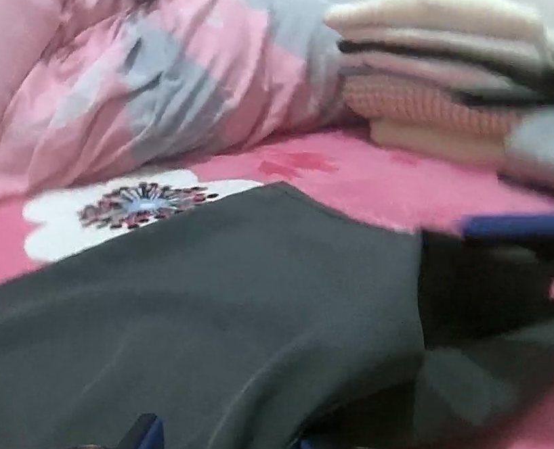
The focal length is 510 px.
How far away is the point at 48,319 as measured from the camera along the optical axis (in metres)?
0.250

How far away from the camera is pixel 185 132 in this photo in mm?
585

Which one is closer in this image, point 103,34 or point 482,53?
point 482,53

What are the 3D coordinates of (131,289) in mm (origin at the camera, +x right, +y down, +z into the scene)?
(-81, 35, 276)

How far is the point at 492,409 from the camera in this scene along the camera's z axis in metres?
0.174

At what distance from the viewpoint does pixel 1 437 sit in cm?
16.7

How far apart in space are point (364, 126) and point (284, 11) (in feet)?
0.716

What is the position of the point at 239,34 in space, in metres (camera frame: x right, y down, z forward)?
(-0.045, -0.258, 0.654)

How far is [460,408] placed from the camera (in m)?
0.165

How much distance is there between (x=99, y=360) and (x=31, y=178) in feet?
1.176

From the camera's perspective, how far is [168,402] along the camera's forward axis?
0.634ft

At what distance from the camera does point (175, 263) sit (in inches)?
12.31

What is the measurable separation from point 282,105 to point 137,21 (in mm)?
236

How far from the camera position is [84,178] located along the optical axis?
0.540 meters

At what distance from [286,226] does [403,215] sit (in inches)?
4.51

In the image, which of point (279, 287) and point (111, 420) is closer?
point (111, 420)

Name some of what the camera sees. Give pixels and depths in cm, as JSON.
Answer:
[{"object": "dark grey soft-fabric garment", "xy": [101, 331], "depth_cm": 24.5}]

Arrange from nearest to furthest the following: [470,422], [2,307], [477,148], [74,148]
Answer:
[470,422] < [2,307] < [74,148] < [477,148]
